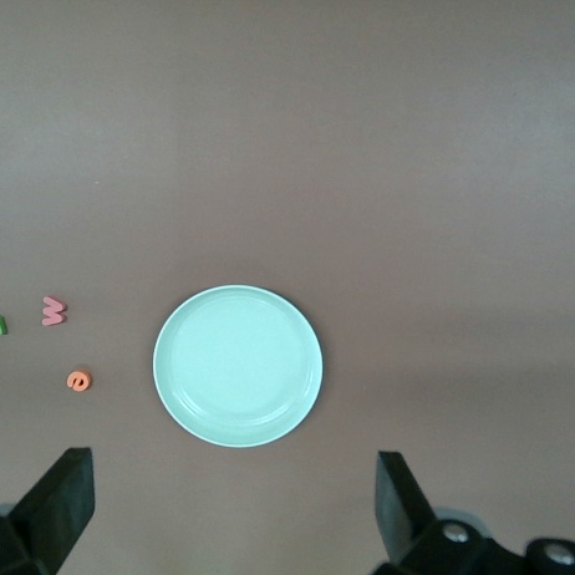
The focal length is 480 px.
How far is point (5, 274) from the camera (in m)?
0.575
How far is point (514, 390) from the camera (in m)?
0.583
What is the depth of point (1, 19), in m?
0.527
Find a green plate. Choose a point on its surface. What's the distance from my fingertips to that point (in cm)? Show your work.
Where the fingertips would meet: pixel (239, 462), depth ≈ 16.4 cm
Green plate: pixel (239, 366), depth ≈ 58.3 cm
Ahead = object depth − fingertip depth = 58.3 − 16.4 = 41.9 cm
Right of the fingertips ≈ -2.7 cm
Down from the fingertips ≈ 3.6 cm
Total distance = √(ahead² + right² + down²) = √(41.9² + (-2.7)² + 3.6²) = 42.1 cm
